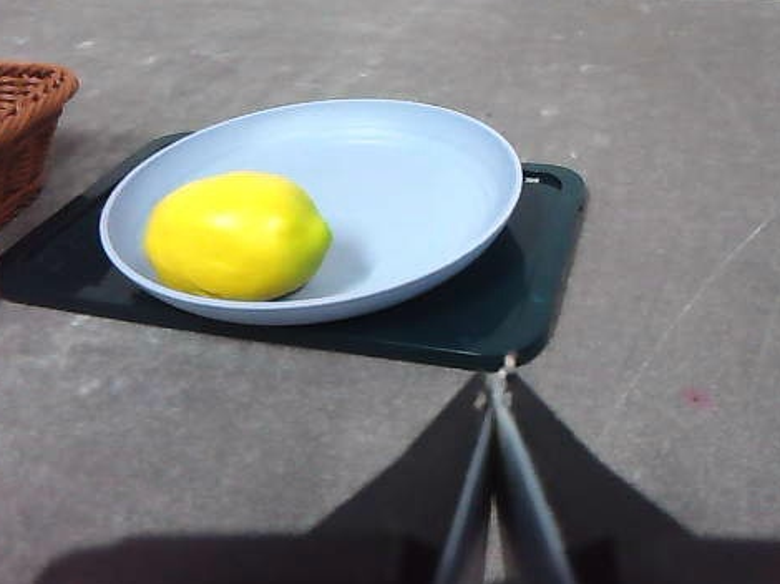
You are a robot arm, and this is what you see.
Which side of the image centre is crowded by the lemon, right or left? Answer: left
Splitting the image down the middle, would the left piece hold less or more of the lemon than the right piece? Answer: more
